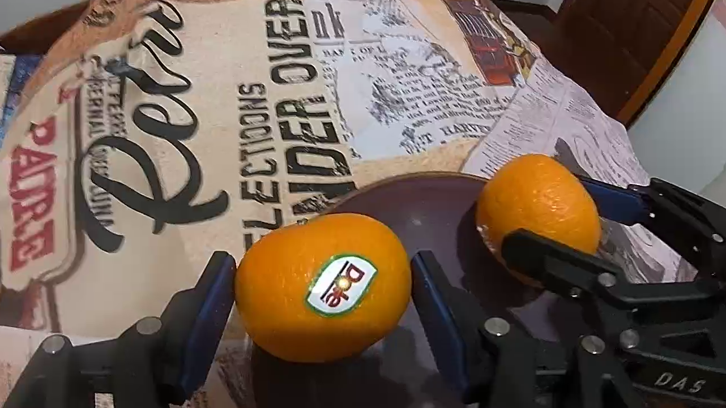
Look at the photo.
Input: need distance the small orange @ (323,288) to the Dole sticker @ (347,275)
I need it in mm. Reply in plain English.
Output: ~8 mm
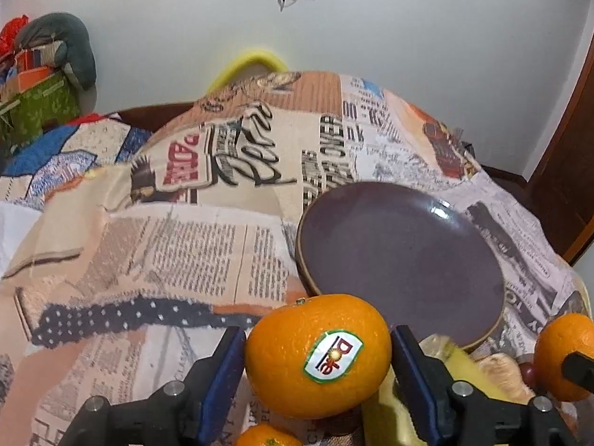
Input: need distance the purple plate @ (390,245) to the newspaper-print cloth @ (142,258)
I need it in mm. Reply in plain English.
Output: ~213 mm
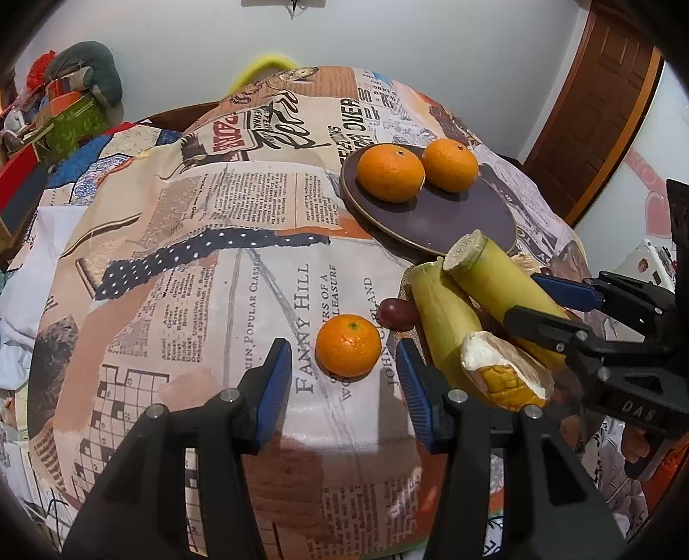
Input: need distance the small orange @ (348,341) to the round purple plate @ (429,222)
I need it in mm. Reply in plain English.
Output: ~160 mm
